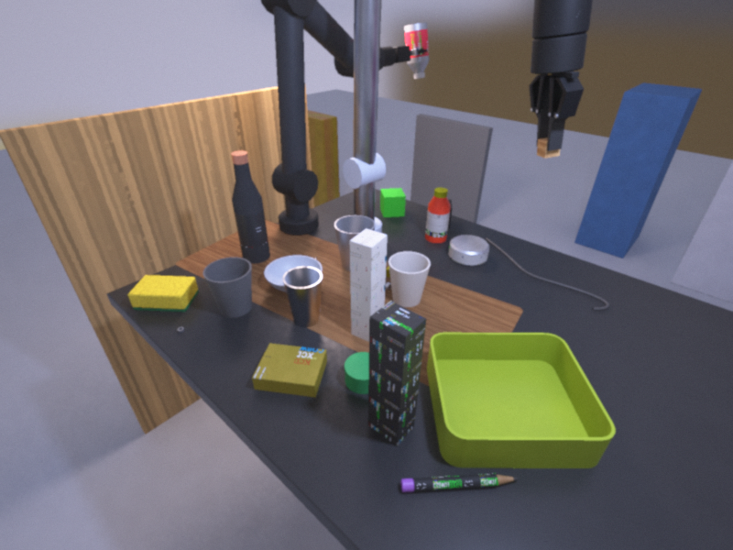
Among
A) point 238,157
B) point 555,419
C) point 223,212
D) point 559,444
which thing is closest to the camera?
point 559,444

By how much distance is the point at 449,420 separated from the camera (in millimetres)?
552

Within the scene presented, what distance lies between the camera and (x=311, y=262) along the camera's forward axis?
841 millimetres

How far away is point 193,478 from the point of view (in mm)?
1201

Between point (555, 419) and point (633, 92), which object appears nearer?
point (555, 419)

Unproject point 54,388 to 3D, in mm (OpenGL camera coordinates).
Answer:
(-1130, -410, -1475)

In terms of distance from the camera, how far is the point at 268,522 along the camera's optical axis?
1.10 meters

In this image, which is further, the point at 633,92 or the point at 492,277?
the point at 633,92

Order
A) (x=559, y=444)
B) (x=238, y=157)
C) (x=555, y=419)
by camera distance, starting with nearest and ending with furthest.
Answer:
1. (x=559, y=444)
2. (x=555, y=419)
3. (x=238, y=157)

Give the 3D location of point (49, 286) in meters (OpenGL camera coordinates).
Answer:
(-1.556, -0.056, -1.996)

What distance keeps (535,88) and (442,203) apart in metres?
0.36

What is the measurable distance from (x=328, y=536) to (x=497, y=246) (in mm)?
867

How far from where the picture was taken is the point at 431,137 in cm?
248.0

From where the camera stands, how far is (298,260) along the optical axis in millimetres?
848

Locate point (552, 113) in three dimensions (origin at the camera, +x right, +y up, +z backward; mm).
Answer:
(246, 213, -537)

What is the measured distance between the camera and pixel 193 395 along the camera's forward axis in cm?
141.2

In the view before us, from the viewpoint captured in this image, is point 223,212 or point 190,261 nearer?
point 190,261

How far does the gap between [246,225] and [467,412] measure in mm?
551

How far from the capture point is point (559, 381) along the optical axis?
2.000 feet

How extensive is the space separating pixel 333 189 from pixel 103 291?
165.3 centimetres

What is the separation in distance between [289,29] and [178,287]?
0.53 metres

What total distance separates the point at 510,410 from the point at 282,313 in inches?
16.21

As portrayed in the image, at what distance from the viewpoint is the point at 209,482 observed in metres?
1.19
